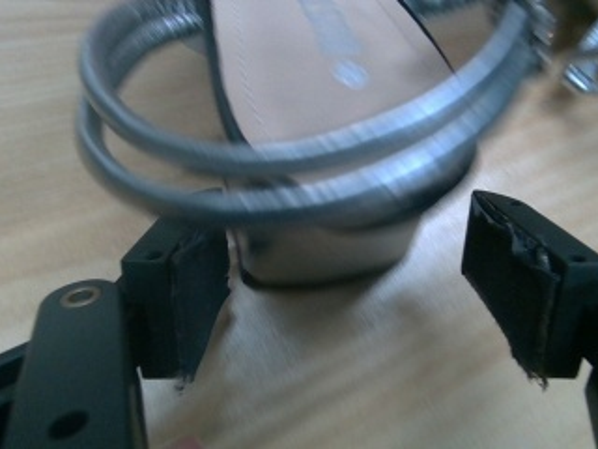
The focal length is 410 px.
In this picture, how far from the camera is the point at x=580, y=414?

11 cm

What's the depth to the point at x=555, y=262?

7 cm

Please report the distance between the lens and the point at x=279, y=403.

10 cm

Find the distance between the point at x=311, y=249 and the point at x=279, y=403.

4 cm

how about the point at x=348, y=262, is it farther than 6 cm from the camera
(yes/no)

Yes

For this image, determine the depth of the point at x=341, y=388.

10 cm

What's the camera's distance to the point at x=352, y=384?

10 cm

